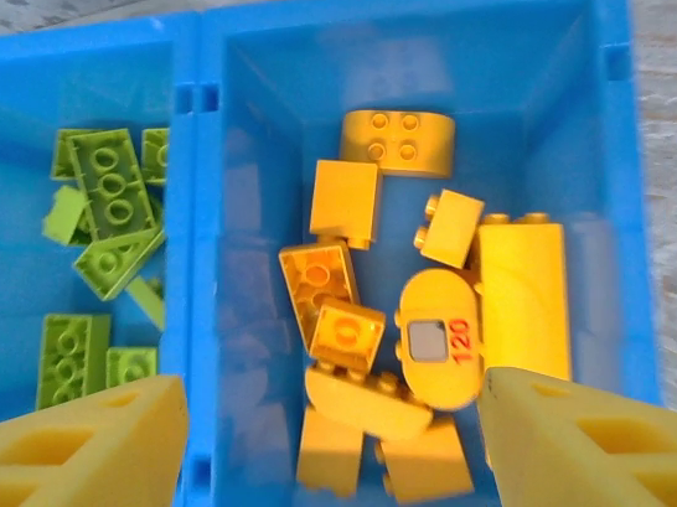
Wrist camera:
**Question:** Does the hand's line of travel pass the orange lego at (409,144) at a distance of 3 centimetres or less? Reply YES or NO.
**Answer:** NO.

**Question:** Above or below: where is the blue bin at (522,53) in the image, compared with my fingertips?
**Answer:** Above.

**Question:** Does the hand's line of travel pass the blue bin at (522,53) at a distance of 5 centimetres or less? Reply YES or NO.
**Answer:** NO.

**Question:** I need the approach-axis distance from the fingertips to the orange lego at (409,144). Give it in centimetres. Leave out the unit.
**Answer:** 17.7

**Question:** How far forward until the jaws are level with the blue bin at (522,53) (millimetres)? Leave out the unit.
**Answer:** 139

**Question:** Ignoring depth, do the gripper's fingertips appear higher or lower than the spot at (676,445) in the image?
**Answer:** Higher.

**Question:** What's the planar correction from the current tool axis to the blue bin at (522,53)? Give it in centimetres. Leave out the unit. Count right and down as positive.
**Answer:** [8.0, -4.5]

